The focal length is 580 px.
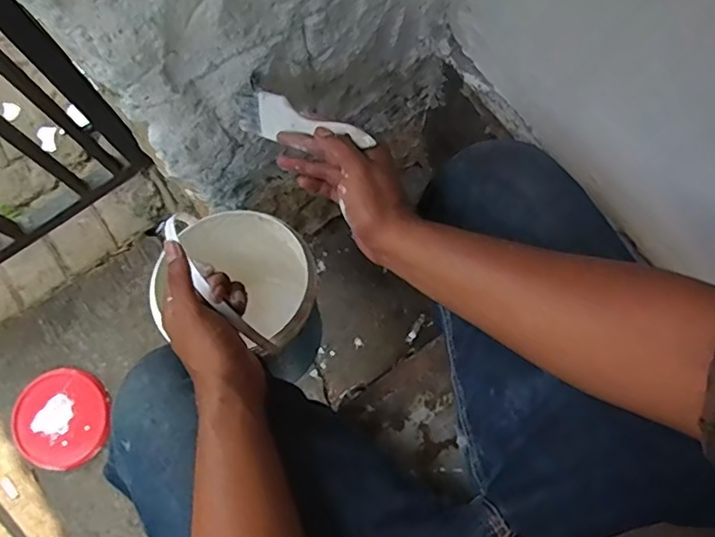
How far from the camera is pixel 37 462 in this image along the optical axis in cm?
106.2

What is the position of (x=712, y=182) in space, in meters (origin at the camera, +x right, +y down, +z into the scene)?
(0.327, -0.079, 0.536)

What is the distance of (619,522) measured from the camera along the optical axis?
0.418 meters

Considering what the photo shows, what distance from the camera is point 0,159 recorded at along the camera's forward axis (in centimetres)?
122.1

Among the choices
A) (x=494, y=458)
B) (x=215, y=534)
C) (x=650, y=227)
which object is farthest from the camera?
(x=650, y=227)

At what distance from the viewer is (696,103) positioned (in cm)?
50.6

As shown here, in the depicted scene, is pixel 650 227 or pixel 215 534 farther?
pixel 650 227

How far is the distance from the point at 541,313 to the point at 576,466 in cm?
12.2

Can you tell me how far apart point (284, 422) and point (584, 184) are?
49.5cm

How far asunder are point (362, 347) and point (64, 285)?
61.0cm

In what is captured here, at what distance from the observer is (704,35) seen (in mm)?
461

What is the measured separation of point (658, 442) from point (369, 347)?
2.397 ft

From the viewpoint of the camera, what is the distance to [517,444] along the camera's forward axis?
1.496 ft

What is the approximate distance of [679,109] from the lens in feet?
1.732

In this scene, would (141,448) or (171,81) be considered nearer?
(141,448)

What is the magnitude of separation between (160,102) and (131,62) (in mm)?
71

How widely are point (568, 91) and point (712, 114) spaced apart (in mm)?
193

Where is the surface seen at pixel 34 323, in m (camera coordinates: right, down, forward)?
(-0.640, 0.109, 1.133)

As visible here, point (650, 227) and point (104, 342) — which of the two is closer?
point (650, 227)

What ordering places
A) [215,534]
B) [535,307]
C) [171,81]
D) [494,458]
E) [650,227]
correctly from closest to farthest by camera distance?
[215,534] < [535,307] < [494,458] < [171,81] < [650,227]

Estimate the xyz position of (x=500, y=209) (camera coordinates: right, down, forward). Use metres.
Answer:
(0.128, -0.053, 0.518)

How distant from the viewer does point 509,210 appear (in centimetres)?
51.3

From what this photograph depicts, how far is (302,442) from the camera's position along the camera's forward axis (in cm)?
48.3
